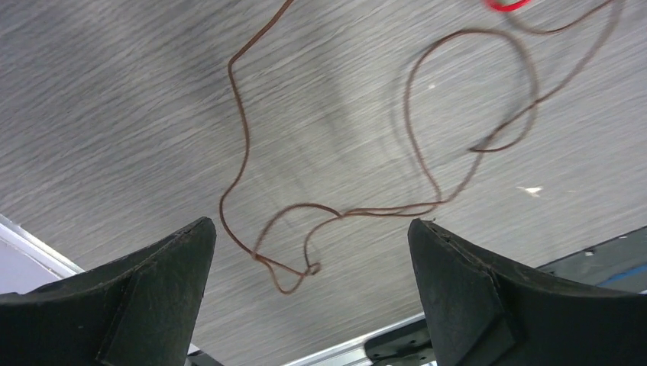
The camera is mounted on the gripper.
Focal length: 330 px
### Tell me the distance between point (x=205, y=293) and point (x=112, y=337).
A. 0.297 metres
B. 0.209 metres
B

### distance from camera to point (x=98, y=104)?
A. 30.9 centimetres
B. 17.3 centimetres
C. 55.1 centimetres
B

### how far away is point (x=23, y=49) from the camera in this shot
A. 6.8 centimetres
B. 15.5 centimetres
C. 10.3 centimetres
B

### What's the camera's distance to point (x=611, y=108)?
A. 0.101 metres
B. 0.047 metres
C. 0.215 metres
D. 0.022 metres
C

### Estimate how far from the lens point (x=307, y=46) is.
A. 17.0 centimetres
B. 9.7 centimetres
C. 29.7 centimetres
A

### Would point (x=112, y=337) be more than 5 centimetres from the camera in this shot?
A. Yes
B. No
A

